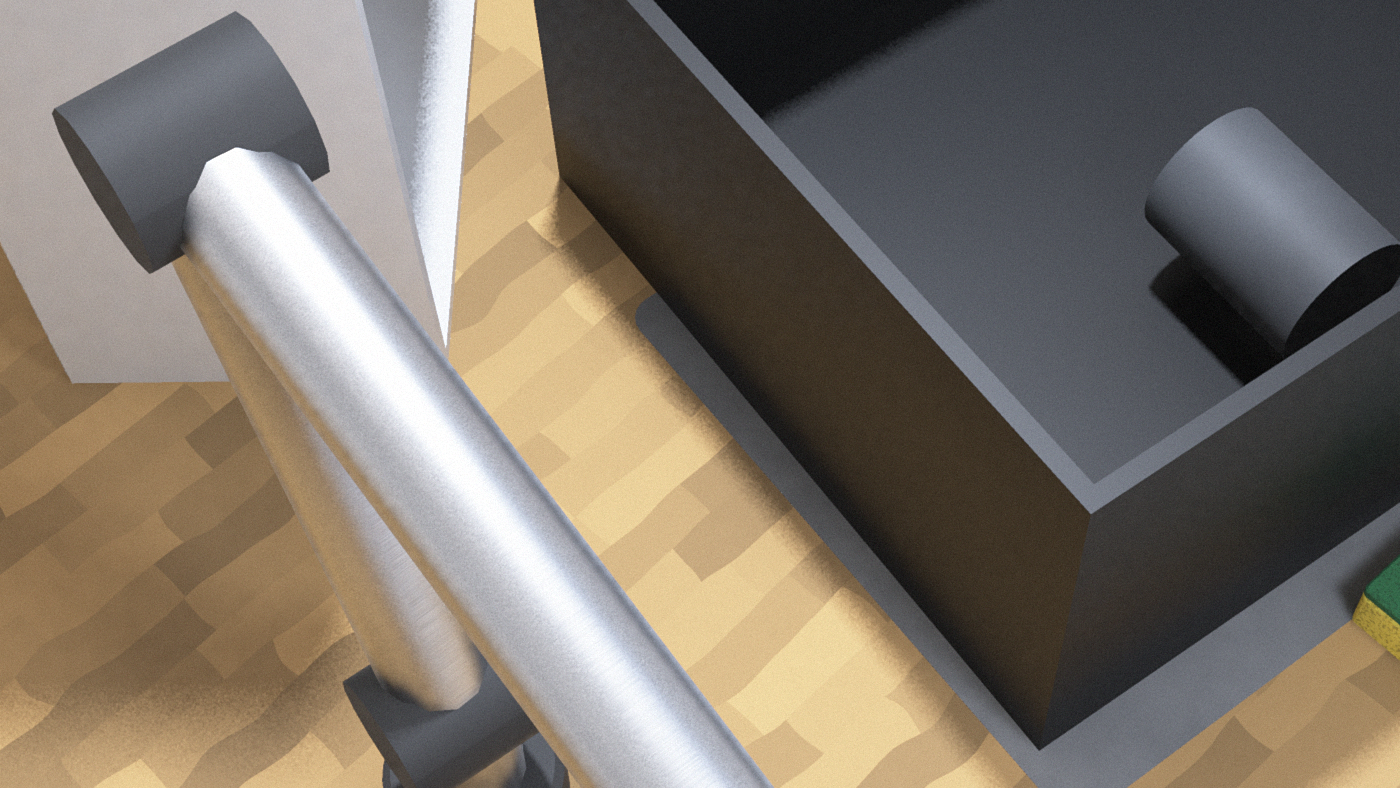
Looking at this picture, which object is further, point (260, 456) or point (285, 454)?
point (260, 456)

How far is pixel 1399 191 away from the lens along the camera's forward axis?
1.186 metres

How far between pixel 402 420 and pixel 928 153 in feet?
1.862

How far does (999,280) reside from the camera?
1.166 m

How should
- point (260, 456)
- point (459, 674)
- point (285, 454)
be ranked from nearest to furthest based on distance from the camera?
point (285, 454)
point (459, 674)
point (260, 456)

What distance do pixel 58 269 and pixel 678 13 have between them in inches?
12.94

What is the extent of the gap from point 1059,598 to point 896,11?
453 millimetres

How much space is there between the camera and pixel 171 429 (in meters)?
1.142

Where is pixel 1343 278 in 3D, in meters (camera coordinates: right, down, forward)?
(0.294, -0.053, 1.054)

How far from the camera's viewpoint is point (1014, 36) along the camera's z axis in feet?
4.102

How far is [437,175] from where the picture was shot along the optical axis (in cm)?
120.7

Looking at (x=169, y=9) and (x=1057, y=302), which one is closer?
(x=169, y=9)

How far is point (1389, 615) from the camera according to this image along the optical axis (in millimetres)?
1032

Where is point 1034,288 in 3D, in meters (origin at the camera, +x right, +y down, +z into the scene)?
(0.169, -0.053, 1.163)

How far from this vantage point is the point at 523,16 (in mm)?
1276

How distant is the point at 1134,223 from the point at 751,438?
0.763ft

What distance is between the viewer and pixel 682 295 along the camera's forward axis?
1.139m

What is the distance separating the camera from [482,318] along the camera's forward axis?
46.07 inches

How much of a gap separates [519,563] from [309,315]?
0.335 ft

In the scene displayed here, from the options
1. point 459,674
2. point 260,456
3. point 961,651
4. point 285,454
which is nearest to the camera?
point 285,454

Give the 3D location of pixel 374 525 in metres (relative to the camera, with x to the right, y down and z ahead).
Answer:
(-0.119, 0.048, 0.843)

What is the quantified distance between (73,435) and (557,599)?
0.530 m

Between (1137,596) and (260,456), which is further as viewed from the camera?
(260,456)
